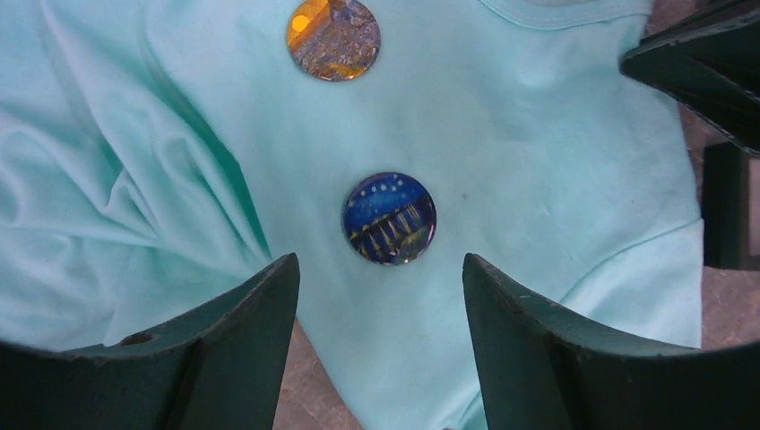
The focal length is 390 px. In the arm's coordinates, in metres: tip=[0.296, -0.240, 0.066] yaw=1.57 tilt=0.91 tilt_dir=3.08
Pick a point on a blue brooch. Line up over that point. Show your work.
Blue brooch: at (389, 214)
Going straight down, the gripper lands at: (376, 258)
Error right in the image ≈ 0.006 m
Error up in the image ≈ 0.020 m
Image right, in the arm's axes = (cos(yaw), sin(yaw)) = (cos(1.57), sin(1.57)) = (0.001, 1.000)
Image up, in the arm's axes = (-sin(yaw), cos(yaw)) = (-1.000, 0.001)
Move = error right × image right + error up × image up = 0.006 × (0.001, 1.000) + 0.020 × (-1.000, 0.001) = (-0.020, 0.006) m
Target = tip + move = (0.296, -0.240) + (-0.020, 0.006) = (0.276, -0.234) m
Distance to move = √((-0.020)² + 0.006²) = 0.021 m
Already lined up (within 0.02 m)? 0.021 ≥ 0.02, so no
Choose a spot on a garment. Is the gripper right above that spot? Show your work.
Garment: at (188, 154)
Going straight down, the gripper lands at: (376, 258)
Error right in the image ≈ -0.079 m
Error up in the image ≈ 0.045 m
Image right, in the arm's axes = (cos(yaw), sin(yaw)) = (cos(1.57), sin(1.57)) = (0.001, 1.000)
Image up, in the arm's axes = (-sin(yaw), cos(yaw)) = (-1.000, 0.001)
Move = error right × image right + error up × image up = -0.079 × (0.001, 1.000) + 0.045 × (-1.000, 0.001) = (-0.045, -0.079) m
Target = tip + move = (0.296, -0.240) + (-0.045, -0.079) = (0.251, -0.319) m
Distance to move = √((-0.045)² + (-0.079)²) = 0.091 m
Lined up (within 0.02 m)? 0.091 ≥ 0.02, so no
